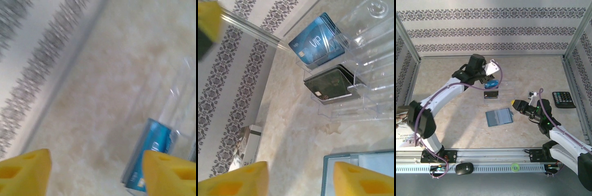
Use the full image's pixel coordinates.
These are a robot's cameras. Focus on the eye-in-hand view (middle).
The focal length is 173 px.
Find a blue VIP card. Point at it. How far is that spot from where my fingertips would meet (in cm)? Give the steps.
Where the fingertips would meet: at (301, 170), depth: about 9.3 cm
Blue VIP card: at (318, 42), depth: about 24.6 cm
Forward = object depth - fingertip depth = 24.6 - 9.3 = 15.3 cm
Right of the fingertips: about 2.5 cm
Down from the fingertips: about -12.5 cm
Straight-line distance = sqrt(forward^2 + right^2 + down^2) = sqrt(15.3^2 + 2.5^2 + (-12.5)^2) = 19.9 cm
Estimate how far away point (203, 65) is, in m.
0.728
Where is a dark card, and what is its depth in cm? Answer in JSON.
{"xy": [331, 85], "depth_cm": 26.1}
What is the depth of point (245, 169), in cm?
8.1
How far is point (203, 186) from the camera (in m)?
0.065
